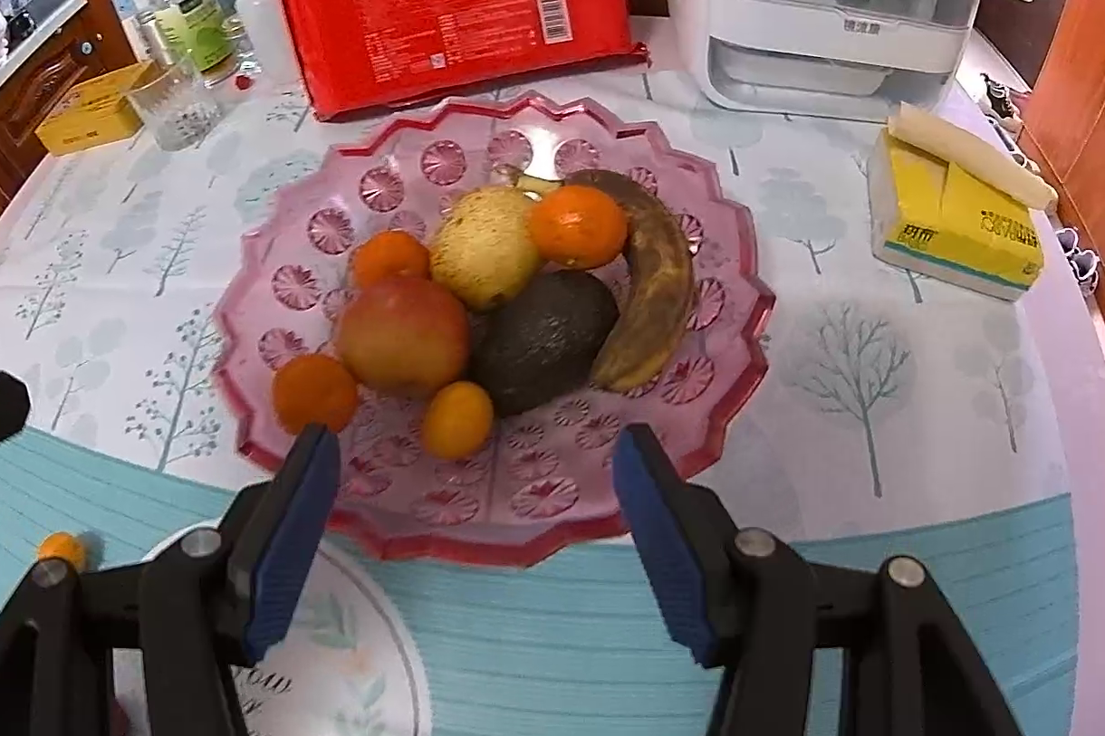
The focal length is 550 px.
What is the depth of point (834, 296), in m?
0.29
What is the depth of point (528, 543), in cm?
18.3
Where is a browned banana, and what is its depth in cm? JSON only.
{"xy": [648, 282], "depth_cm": 25.0}
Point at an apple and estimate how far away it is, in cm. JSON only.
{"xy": [404, 333], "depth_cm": 25.4}
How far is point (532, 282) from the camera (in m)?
0.28
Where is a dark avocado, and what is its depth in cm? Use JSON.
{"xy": [538, 340], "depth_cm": 25.6}
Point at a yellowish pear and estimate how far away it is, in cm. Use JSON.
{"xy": [485, 244], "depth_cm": 27.7}
